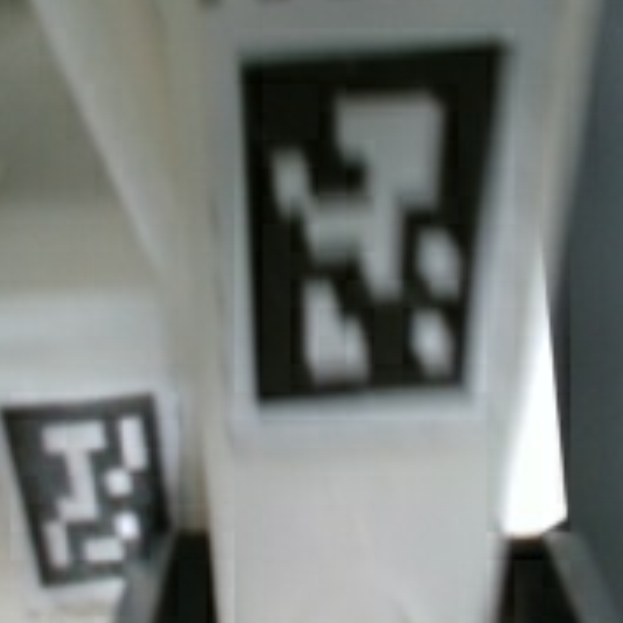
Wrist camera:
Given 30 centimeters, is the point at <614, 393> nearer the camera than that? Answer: Yes.
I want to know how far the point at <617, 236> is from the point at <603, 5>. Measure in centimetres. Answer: 4.9 centimeters.
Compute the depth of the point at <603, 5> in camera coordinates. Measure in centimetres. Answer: 16.0 centimeters.
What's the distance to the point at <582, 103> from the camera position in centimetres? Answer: 17.0 centimeters.
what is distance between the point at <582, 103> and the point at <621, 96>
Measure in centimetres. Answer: 1.2 centimeters.
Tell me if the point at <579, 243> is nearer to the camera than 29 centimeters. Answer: Yes.
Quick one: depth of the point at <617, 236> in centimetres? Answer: 18.7 centimeters.
